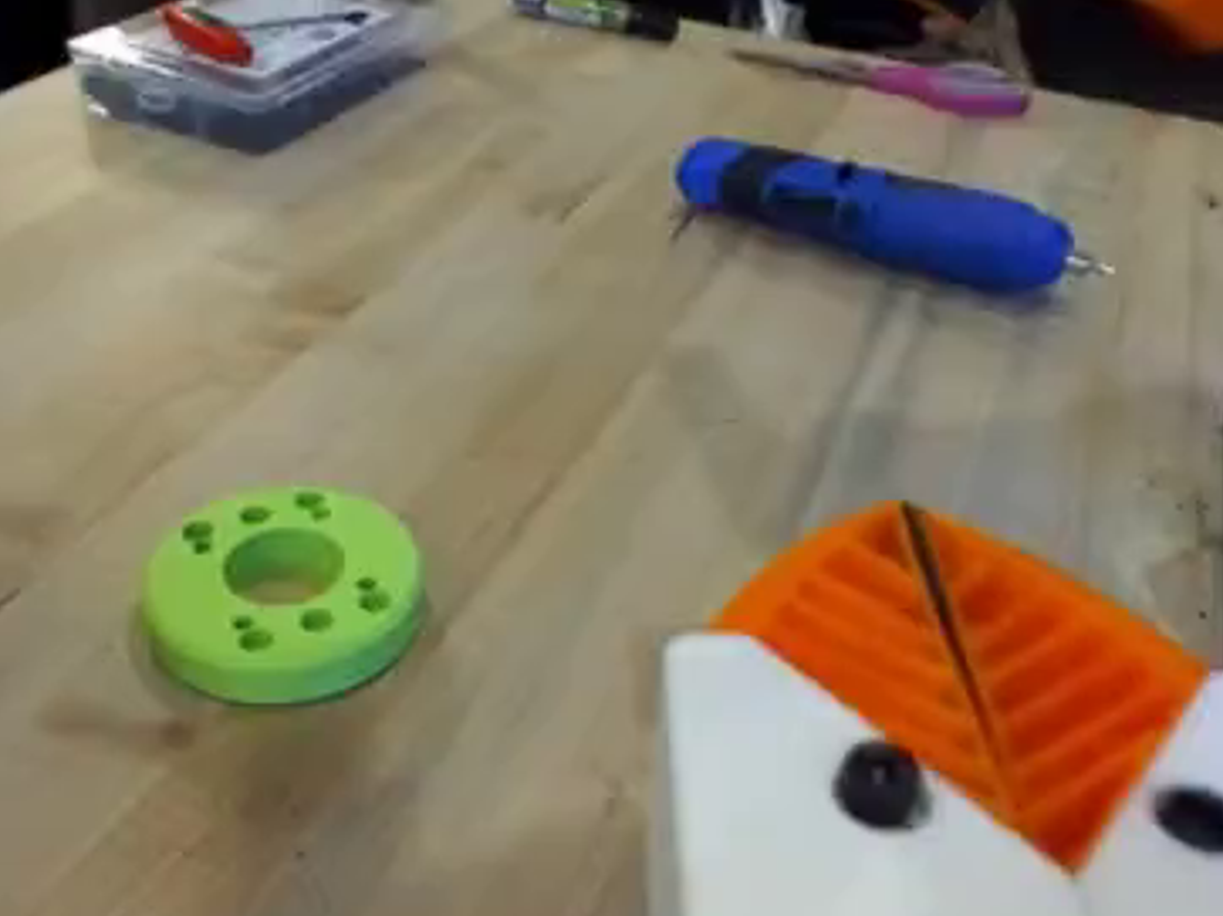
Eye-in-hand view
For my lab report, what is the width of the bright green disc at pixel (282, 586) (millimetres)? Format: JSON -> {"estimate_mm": 85}
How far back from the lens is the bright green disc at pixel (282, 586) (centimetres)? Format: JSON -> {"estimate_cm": 40.9}
